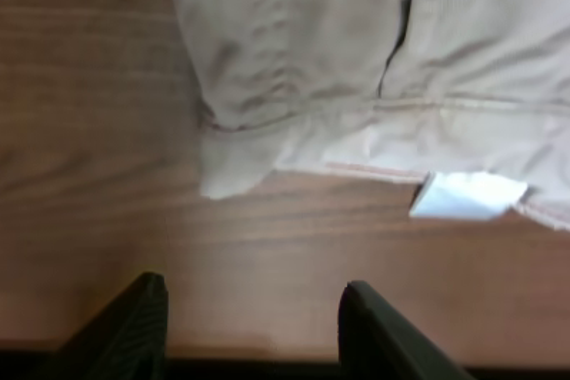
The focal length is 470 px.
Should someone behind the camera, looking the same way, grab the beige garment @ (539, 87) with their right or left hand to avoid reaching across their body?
Right
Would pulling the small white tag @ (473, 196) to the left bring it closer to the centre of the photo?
Yes
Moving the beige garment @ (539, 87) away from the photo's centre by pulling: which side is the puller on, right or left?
Right
